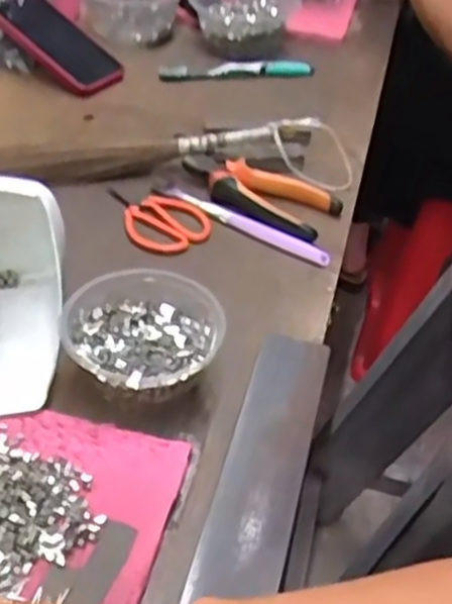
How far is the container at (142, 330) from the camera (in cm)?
52.0
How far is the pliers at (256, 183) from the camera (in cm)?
69.7
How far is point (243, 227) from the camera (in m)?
0.666
